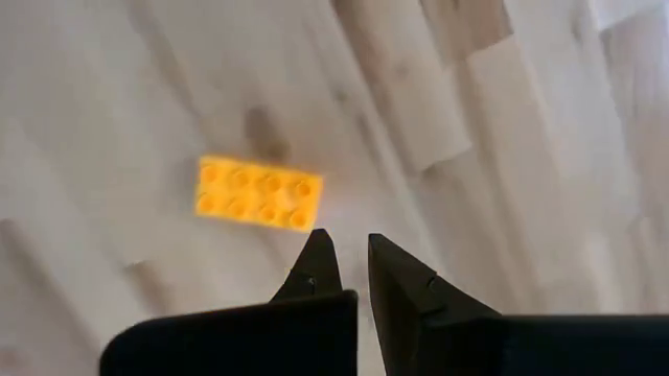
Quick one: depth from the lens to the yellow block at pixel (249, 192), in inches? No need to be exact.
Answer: around 7in
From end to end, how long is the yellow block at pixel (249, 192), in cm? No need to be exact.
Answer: around 6cm
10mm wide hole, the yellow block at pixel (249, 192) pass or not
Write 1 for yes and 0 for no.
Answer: 0
